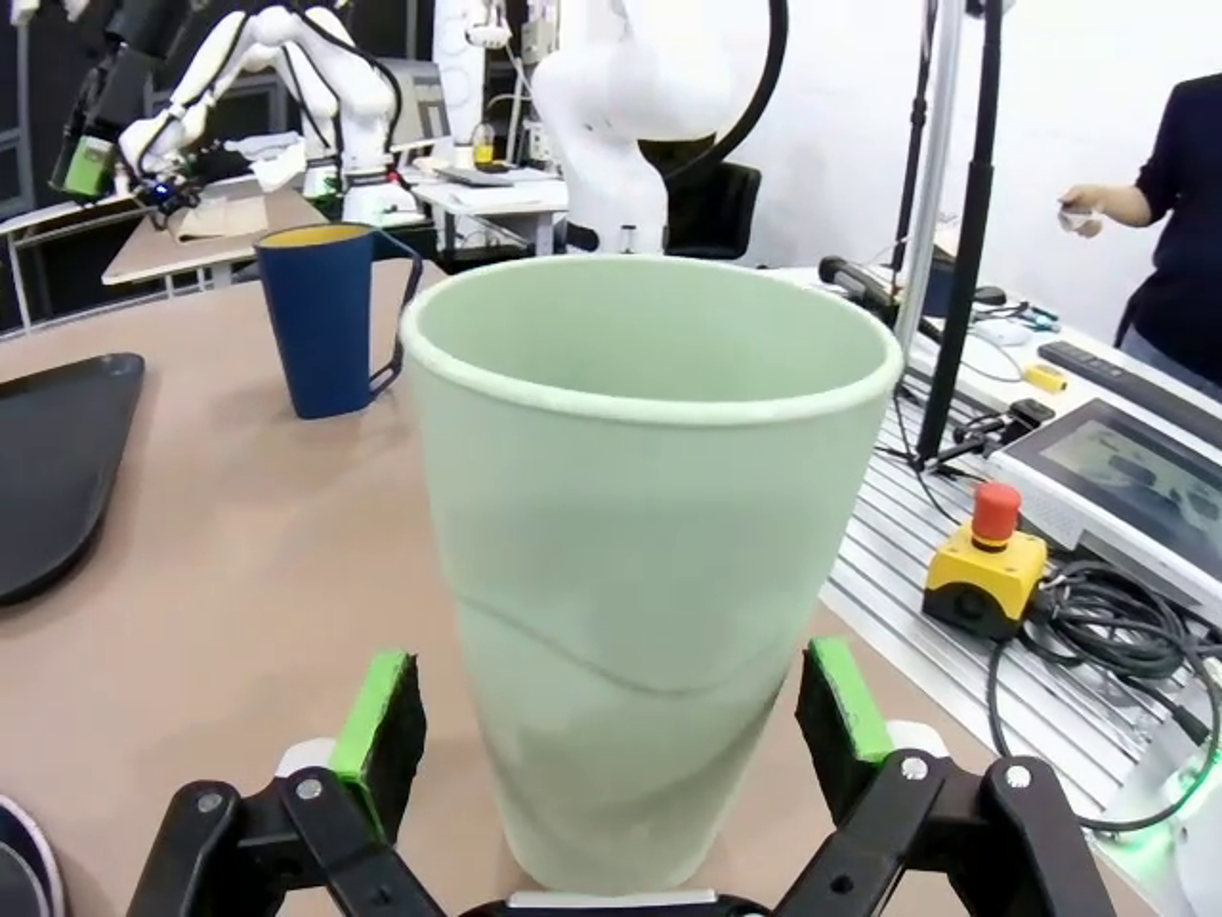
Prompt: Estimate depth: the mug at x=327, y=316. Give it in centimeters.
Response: 39.3 cm

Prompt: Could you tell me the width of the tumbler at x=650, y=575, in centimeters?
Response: 6.8 cm

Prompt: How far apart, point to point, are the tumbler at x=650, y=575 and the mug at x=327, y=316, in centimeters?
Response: 36.4 cm

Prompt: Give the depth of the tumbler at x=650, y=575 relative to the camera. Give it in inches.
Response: 3.7 in

